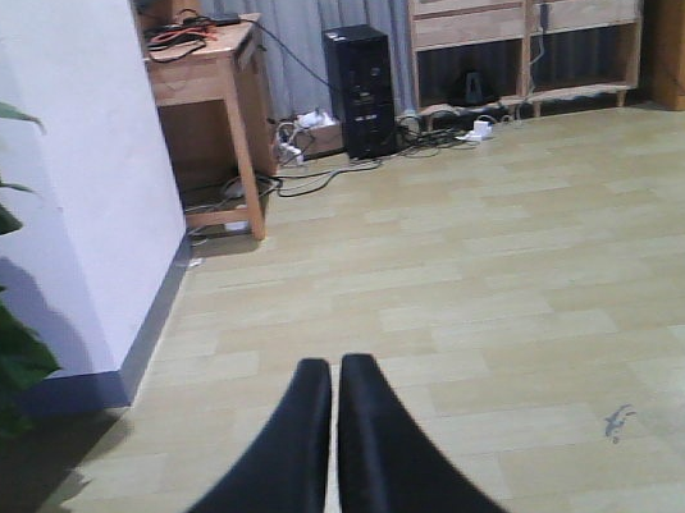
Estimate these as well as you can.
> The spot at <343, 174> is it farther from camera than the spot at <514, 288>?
Yes.
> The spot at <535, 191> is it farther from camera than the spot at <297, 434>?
Yes.
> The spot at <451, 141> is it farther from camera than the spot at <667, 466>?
Yes.
